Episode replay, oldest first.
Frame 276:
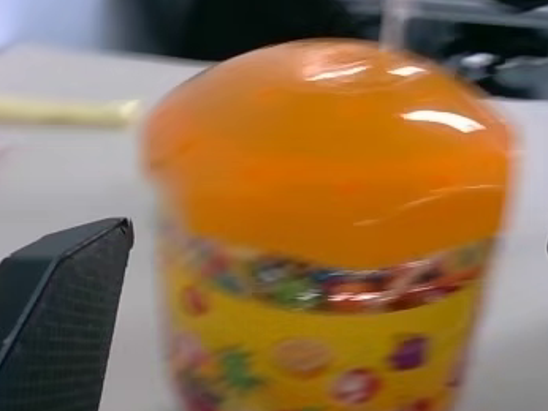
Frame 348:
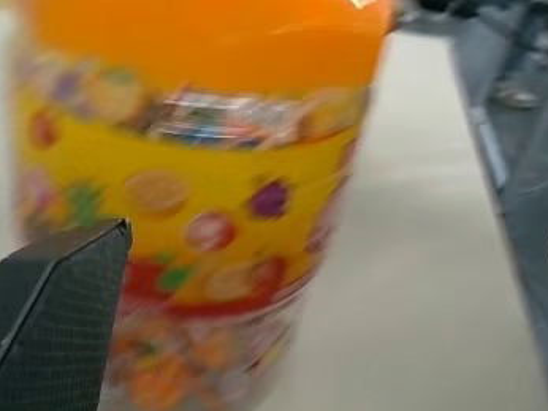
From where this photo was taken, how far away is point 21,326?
Approx. 0.063m.
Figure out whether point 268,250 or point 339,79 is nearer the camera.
Point 339,79.
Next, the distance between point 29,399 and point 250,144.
Approx. 0.106m.
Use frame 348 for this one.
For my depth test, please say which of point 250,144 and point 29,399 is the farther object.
Point 250,144.
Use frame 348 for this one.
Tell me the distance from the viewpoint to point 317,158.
Approx. 0.173m.
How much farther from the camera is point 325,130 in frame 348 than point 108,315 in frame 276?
0.079m.
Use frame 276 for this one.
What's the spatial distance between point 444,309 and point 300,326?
Approx. 0.042m.
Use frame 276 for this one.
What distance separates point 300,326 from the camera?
Approx. 0.167m.
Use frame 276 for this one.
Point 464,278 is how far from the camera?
Approx. 0.173m.
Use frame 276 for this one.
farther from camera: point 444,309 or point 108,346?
Point 444,309.
